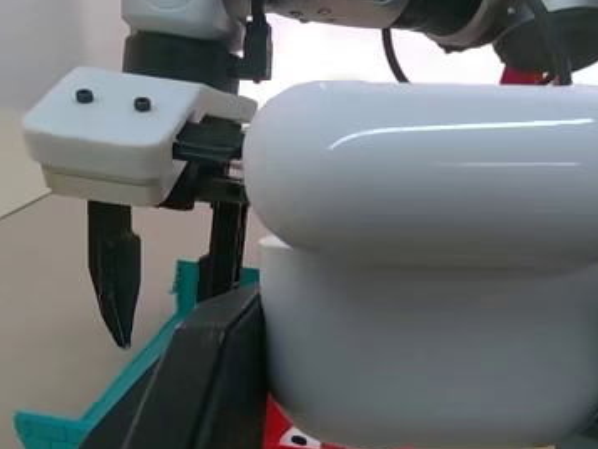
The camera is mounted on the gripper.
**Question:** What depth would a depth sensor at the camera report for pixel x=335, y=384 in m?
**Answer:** 0.085

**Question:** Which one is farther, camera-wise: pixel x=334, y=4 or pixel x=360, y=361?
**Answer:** pixel x=334, y=4

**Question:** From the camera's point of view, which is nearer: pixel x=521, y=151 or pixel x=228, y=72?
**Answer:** pixel x=521, y=151

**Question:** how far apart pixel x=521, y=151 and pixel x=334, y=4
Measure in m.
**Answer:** 0.232

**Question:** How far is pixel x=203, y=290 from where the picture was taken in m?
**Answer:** 0.305

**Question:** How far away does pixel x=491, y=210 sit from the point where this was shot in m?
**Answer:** 0.070

